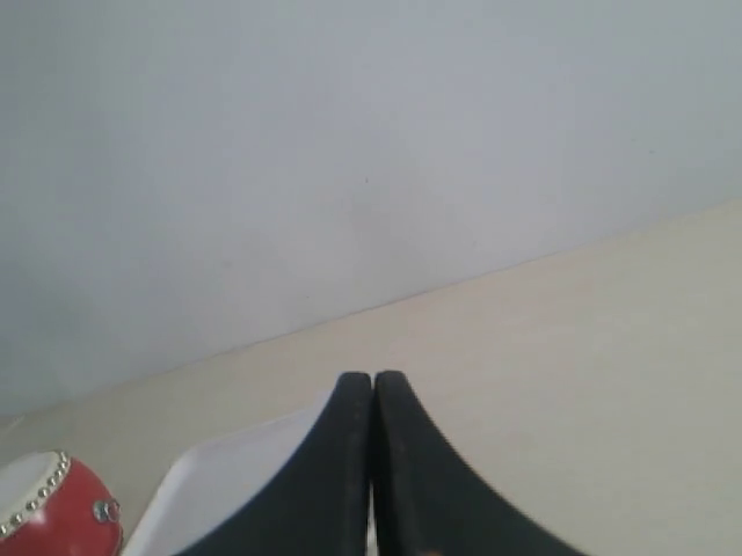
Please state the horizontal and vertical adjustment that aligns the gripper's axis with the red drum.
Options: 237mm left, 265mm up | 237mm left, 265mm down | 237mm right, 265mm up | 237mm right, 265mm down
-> 237mm left, 265mm down
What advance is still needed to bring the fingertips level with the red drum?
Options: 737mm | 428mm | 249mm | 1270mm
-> 249mm
